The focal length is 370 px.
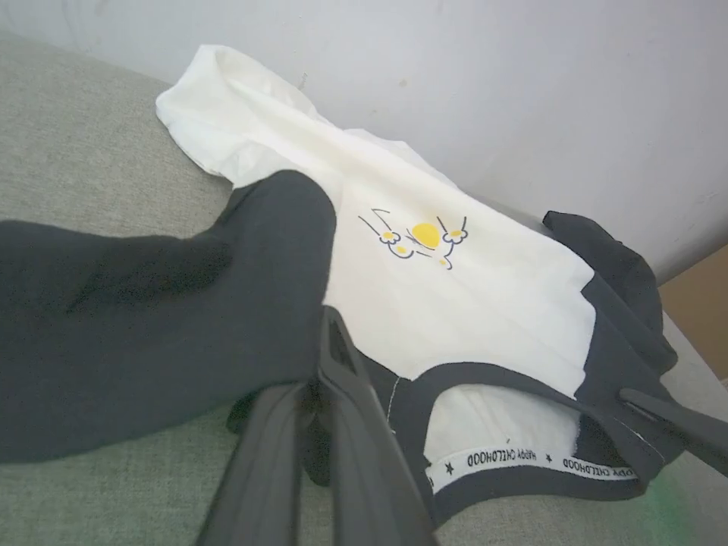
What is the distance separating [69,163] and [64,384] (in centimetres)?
12.8

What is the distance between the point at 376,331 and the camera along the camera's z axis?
8.26 inches

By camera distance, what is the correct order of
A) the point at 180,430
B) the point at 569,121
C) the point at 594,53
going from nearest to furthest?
the point at 180,430 → the point at 594,53 → the point at 569,121

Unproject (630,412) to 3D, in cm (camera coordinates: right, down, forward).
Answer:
(16.5, 8.7, 23.8)

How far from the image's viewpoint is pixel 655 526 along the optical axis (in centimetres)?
23.4

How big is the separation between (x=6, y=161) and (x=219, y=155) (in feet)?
0.359

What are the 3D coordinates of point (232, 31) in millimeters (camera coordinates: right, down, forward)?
(-154, -283, 428)

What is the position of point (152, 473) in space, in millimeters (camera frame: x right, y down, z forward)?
(-71, 68, 115)

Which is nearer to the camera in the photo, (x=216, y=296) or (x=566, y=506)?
(x=216, y=296)

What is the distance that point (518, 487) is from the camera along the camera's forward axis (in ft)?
0.624

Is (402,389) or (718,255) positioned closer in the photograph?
(402,389)

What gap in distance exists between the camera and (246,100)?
0.284 metres

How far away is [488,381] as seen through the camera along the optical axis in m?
0.221

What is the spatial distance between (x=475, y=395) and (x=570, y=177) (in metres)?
0.632

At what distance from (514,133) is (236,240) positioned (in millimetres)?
574

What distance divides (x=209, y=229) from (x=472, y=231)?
0.208 meters

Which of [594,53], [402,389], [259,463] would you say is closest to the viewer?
[259,463]

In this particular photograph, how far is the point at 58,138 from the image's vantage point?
19.0 cm

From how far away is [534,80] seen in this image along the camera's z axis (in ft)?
1.816

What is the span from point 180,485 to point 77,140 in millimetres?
196

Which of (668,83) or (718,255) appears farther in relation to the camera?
(718,255)

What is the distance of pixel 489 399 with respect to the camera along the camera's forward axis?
8.45 inches

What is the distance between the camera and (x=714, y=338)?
2.898 feet
